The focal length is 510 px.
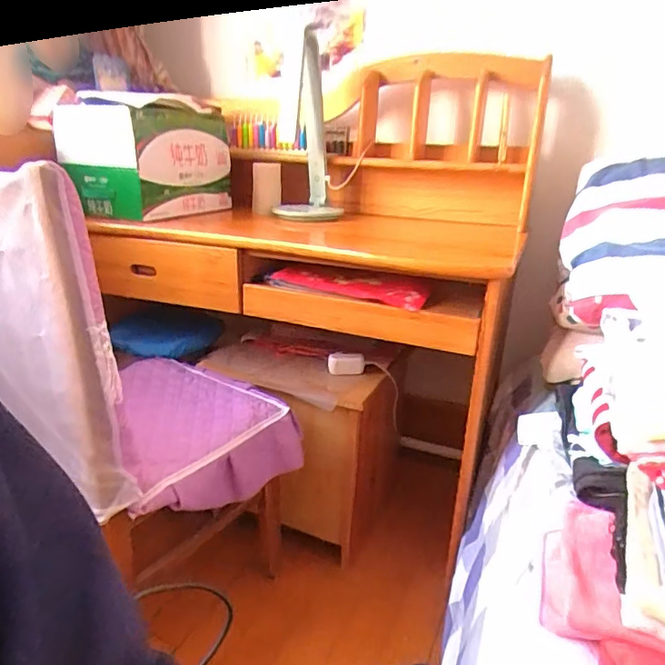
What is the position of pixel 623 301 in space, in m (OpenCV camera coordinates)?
(0.432, -0.046, 0.760)

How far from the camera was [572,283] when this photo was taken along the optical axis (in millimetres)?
883

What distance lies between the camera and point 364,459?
114.2 centimetres

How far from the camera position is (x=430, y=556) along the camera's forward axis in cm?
146.5

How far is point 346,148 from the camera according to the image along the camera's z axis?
1413mm

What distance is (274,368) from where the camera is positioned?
3.770ft

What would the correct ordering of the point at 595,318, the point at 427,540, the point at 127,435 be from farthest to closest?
the point at 427,540, the point at 595,318, the point at 127,435

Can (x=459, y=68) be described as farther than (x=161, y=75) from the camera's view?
No

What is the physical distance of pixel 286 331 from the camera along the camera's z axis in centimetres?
128.1

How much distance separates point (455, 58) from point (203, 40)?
2.729 ft

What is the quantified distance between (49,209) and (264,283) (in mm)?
569

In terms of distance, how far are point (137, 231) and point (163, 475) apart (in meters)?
0.589

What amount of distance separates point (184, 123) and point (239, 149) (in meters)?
0.395

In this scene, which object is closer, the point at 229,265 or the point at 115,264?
the point at 229,265

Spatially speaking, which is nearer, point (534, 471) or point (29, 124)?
point (534, 471)

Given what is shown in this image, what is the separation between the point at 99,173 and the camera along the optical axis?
1195 millimetres

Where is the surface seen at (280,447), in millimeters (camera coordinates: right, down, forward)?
(-101, 223, 992)

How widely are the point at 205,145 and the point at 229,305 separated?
1.593 feet

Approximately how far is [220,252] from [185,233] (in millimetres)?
96

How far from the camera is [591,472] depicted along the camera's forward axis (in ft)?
2.193

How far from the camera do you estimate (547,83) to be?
1.087m

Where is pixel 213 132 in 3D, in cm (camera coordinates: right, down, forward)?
(-31.7, -53.6, 137.1)

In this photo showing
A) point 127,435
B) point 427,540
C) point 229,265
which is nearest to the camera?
point 127,435
